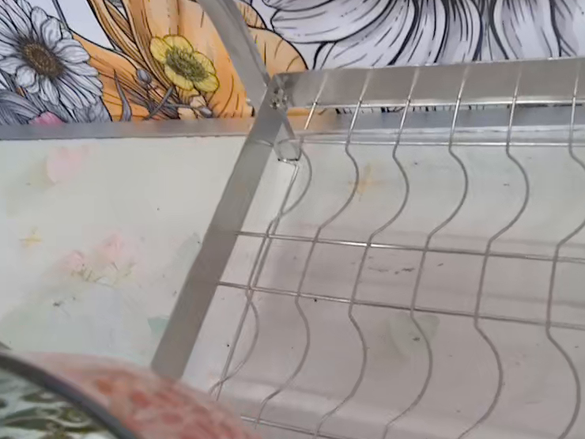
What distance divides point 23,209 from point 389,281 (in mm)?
400

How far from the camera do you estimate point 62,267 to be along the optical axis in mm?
506

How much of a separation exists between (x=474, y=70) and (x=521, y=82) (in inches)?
1.36

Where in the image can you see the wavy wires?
[570, 336]

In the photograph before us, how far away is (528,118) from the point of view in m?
0.383

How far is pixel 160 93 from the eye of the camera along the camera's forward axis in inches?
23.54

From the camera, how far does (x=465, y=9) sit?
415 mm

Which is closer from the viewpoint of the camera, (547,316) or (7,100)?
(547,316)

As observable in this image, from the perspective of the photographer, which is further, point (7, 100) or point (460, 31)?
point (7, 100)

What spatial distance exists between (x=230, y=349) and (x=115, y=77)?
337 millimetres

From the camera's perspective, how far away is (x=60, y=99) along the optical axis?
2.173 feet

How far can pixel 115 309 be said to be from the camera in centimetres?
45.1

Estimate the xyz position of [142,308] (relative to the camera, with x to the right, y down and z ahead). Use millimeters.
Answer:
(-120, 71, 441)

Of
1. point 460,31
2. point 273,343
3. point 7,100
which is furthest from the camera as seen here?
point 7,100

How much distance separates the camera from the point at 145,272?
1.525 feet

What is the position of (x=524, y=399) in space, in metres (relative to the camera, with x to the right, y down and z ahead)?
(0.137, 0.098, 0.287)

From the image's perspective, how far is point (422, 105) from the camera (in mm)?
451

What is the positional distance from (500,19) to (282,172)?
199 mm
